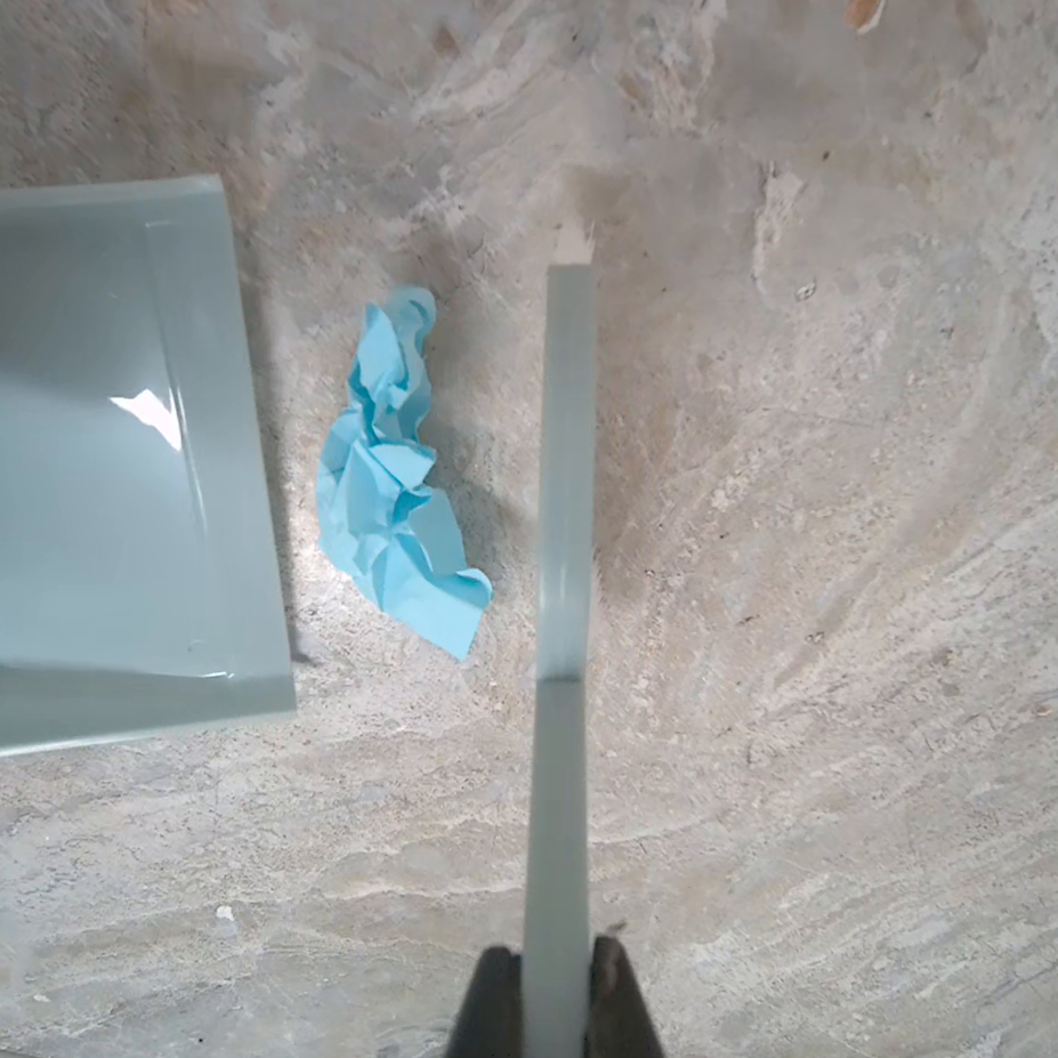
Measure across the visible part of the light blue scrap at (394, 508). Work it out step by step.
Real span ≈ 6.8 cm
Edge pixels: (360, 337), (419, 632)
Apparent span = sqrt((419 - 360)^2 + (632 - 337)^2) = 301 px
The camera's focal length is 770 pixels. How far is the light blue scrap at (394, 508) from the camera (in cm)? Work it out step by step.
Distance from the camera = focal length * real span / apparent span = 770 * 6.8 / 301 = 17.4 cm
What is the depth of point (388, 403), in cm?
17.5
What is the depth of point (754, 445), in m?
0.20
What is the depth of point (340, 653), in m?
0.22
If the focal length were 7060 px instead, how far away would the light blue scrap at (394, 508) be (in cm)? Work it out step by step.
Distance from the camera = focal length * real span / apparent span = 7060 * 6.8 / 301 = 159.5 cm
